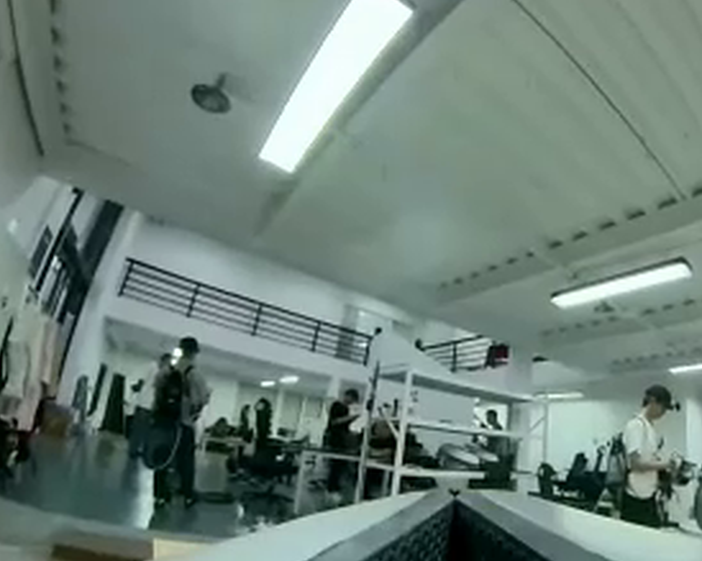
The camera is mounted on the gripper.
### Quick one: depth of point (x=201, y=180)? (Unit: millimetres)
2967 mm

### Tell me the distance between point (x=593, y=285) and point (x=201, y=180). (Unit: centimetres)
310.8 cm

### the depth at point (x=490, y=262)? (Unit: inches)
127.0 in

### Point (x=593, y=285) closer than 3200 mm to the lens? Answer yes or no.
yes

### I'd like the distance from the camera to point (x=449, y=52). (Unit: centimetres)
156.9 cm

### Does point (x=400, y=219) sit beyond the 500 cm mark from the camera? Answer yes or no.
no

